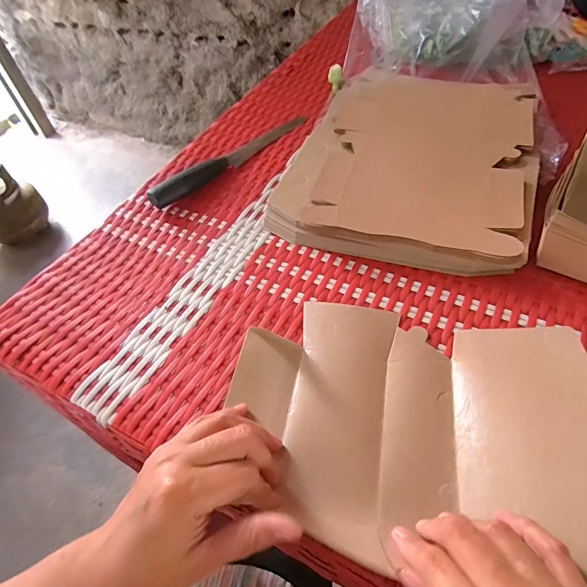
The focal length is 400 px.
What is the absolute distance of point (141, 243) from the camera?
0.437 metres

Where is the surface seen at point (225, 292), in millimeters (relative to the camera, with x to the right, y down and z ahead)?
(-65, -1, 384)

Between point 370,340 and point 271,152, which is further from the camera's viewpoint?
point 271,152

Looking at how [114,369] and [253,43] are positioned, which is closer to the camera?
[114,369]

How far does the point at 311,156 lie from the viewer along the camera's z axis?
46.9 centimetres

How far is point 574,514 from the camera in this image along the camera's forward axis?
0.750 feet

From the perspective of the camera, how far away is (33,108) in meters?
2.167

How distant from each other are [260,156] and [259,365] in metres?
0.305

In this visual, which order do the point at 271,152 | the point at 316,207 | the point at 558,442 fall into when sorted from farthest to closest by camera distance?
the point at 271,152, the point at 316,207, the point at 558,442

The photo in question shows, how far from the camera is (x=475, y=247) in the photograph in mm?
360

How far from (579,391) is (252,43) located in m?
1.532

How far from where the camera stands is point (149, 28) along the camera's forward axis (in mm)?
1582

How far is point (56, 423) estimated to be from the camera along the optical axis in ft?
3.577

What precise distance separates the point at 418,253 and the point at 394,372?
119 mm

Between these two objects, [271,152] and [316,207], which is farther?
[271,152]

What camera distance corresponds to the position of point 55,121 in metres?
2.265

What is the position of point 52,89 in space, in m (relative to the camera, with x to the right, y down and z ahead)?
(-1.265, -1.071, 2.118)

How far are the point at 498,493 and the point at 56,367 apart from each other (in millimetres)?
348

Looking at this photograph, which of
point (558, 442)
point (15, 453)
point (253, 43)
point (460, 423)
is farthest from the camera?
point (253, 43)

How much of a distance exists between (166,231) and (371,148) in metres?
0.252

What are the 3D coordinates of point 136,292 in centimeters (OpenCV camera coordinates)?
(-15.2, -0.1, 38.9)

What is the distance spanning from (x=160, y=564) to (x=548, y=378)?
27.3cm

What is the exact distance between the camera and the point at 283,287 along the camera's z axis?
38.4 cm
